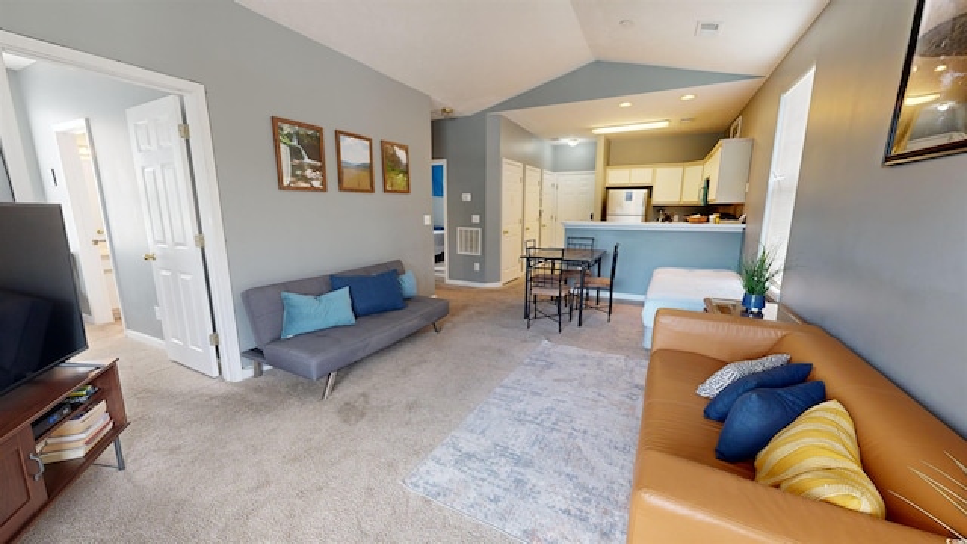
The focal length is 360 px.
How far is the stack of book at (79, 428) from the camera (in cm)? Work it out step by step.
Endpoints: (42, 463), (108, 412)
Real size ~ 36.2 cm
Size in pixels = sqrt((108 - 42)**2 + (463 - 412)**2) = 83 px
Distance = focal length * real size / size in pixels = 360 * 36.2 / 83 = 157.0 cm
